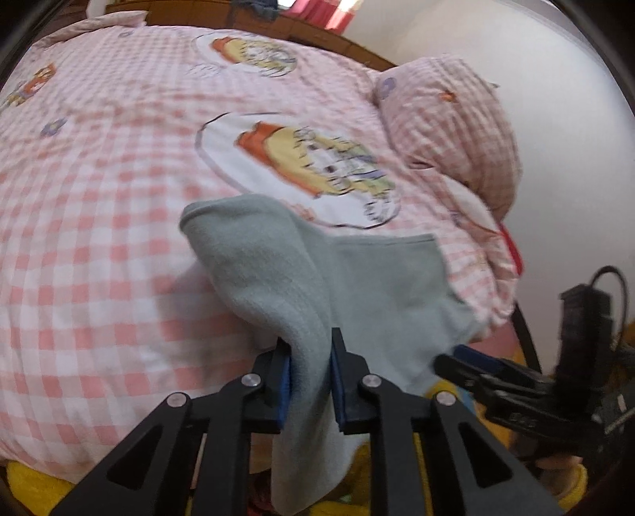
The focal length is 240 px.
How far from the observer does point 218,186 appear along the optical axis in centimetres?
23.2

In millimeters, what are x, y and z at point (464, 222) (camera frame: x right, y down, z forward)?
(358, -111, 465)

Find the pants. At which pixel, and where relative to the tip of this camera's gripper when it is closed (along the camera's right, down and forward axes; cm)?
(278, 274), offset (-1.3, -3.3, -2.0)

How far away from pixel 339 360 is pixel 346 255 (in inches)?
6.11

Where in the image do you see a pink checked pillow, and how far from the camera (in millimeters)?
(449, 131), 445 millimeters

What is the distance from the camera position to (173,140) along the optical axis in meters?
0.248

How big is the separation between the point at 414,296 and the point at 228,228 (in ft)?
0.696

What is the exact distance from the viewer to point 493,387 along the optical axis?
0.378 feet

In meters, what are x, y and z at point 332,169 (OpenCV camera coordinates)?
(0.038, -0.157, 0.350)

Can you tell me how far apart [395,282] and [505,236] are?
922 mm

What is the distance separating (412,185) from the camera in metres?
0.460

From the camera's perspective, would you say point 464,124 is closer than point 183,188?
No

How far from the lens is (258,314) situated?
0.337 ft

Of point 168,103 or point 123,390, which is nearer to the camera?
point 123,390

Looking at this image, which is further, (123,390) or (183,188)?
(183,188)

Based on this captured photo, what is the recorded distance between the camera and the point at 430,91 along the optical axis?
1.488ft

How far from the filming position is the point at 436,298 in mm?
260

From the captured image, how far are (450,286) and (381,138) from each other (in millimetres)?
473

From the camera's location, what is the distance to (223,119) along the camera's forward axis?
31.1 centimetres

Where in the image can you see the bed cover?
(99, 199)
